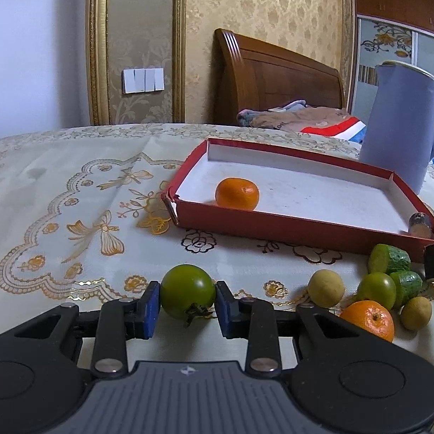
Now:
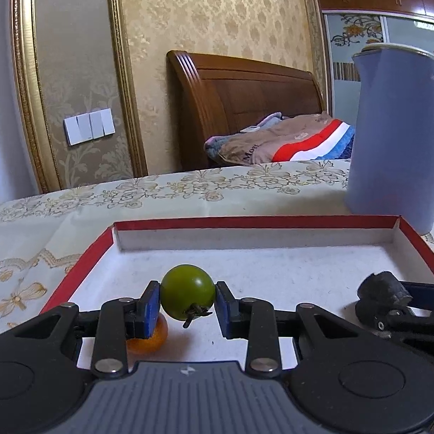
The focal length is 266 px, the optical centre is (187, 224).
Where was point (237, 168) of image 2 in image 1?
[275, 131]
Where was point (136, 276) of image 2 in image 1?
[224, 173]
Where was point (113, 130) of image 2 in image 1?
[162, 87]
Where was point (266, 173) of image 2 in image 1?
[299, 138]
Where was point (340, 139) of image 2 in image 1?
[356, 134]
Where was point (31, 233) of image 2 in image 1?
[116, 146]
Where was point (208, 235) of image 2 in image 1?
[271, 157]
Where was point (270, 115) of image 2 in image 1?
[295, 101]
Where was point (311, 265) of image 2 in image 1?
[335, 186]
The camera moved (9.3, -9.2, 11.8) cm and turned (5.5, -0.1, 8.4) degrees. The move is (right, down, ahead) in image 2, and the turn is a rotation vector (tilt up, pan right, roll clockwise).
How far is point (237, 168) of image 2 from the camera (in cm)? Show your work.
Same point in image 1: (275, 131)
Lens distortion: too large to triangulate
Estimated depth ~ 50.6 cm
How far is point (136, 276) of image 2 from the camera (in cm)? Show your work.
Same point in image 1: (224, 173)
Lens distortion: small
Without the rotation = (224, 173) rotated by (-5.5, 0.1, -8.4) degrees = (218, 194)
Shift in x = 218 - 136 = 82 px
Pixels from centre = 218 - 187 = 31 px
Depth = (focal length * move right - pixels from centre * move ahead) / shift = (266 * 9.3 - 31 * 11.8) / 82 = (2473.8 - 365.8) / 82 = 2108 / 82 = 25.7 cm
